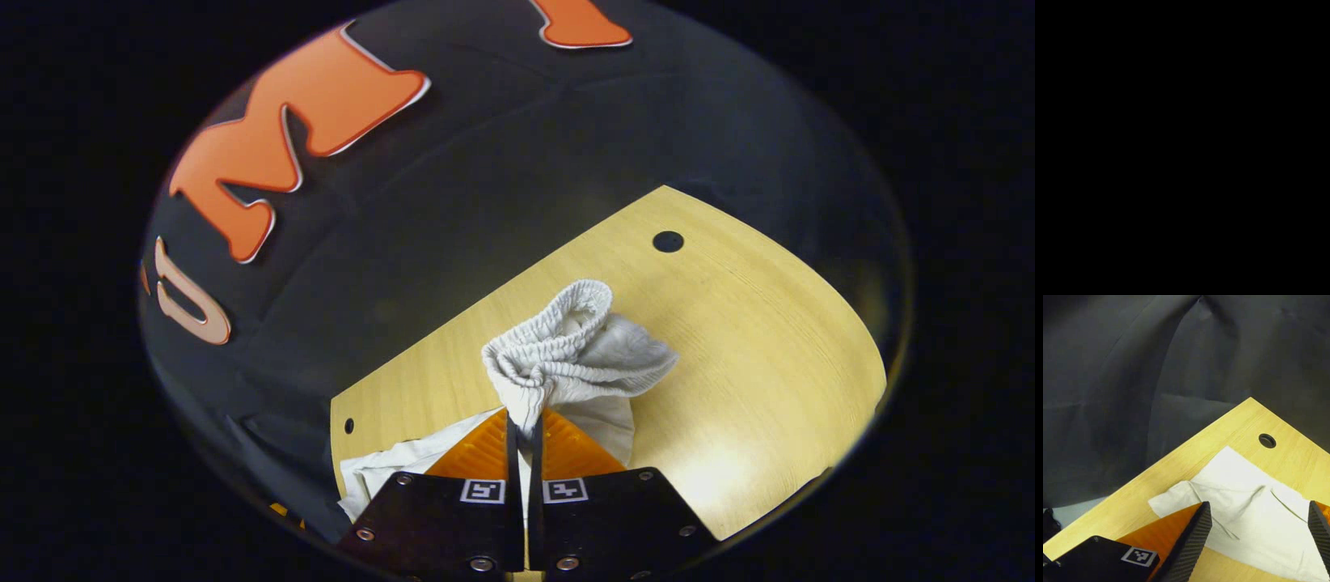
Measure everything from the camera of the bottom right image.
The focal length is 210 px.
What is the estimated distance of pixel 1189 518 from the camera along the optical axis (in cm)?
12.7

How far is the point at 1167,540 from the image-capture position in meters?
0.10

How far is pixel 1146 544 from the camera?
0.10 metres

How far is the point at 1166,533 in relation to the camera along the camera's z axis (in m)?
0.11

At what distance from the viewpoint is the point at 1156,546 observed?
9.3cm

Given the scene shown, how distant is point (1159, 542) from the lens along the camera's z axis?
9.6cm

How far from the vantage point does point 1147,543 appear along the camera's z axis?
0.312 feet

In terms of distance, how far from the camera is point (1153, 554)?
8.0 centimetres

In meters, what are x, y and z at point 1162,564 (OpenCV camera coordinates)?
(-0.017, 0.062, 0.075)

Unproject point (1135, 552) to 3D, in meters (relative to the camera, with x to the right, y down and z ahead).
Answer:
(-0.030, 0.059, 0.080)

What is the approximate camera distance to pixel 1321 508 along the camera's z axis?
110 mm
